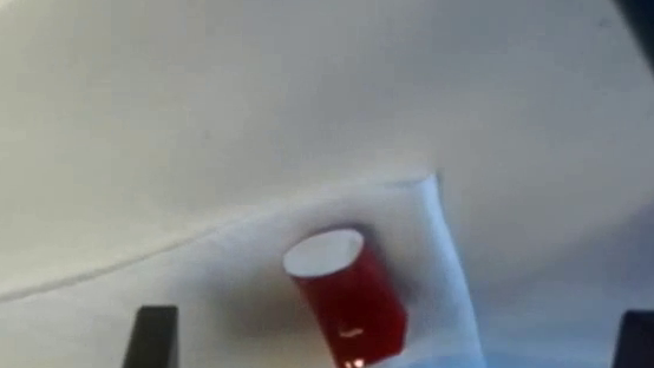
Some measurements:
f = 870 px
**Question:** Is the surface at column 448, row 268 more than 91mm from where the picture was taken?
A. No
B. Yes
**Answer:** B

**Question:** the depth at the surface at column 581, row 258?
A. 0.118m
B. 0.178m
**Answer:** B

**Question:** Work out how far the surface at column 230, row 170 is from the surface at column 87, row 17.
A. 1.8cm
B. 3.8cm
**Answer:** B

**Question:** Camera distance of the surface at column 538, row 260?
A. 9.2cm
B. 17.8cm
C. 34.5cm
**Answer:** B

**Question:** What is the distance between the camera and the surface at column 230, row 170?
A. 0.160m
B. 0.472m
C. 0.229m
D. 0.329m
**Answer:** A

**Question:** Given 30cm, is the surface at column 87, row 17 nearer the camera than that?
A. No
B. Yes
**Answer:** B

